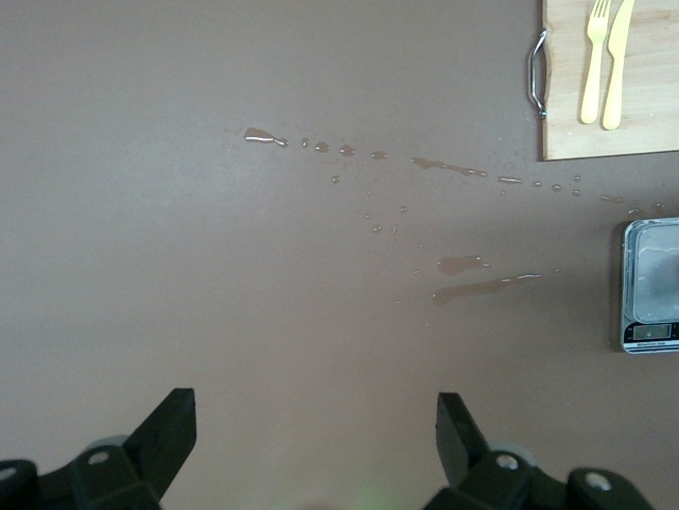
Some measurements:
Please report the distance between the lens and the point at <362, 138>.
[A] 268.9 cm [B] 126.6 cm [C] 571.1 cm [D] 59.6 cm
D
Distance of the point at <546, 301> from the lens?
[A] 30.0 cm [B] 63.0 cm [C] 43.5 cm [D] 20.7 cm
B
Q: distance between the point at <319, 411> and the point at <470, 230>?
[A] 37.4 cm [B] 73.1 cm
A
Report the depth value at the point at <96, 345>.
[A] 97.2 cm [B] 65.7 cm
B
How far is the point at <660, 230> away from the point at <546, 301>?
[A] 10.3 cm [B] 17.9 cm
B
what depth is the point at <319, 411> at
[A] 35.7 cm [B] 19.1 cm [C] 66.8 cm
C
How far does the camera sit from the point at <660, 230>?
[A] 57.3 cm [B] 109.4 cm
A
